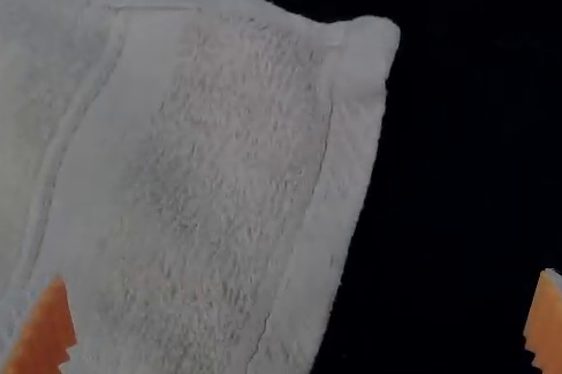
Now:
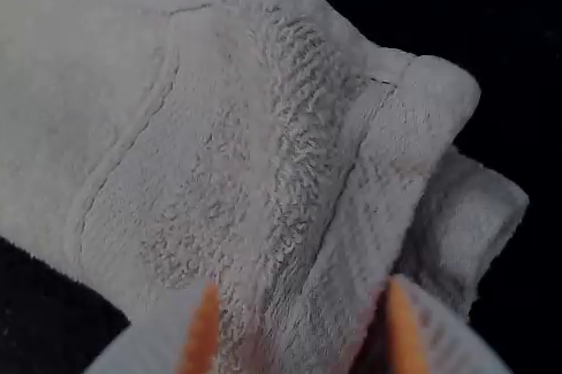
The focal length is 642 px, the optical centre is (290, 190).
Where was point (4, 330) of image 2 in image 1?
out of view
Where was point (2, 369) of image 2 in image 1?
out of view
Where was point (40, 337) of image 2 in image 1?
out of view
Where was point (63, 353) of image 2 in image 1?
out of view
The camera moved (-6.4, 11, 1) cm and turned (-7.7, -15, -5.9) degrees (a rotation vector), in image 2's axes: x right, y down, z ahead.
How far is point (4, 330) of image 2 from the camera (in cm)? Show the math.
In image 1: out of view, so can't triangulate
Depth ≈ 23.0 cm
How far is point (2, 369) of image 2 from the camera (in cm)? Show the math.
In image 1: out of view, so can't triangulate
Depth ≈ 22.8 cm
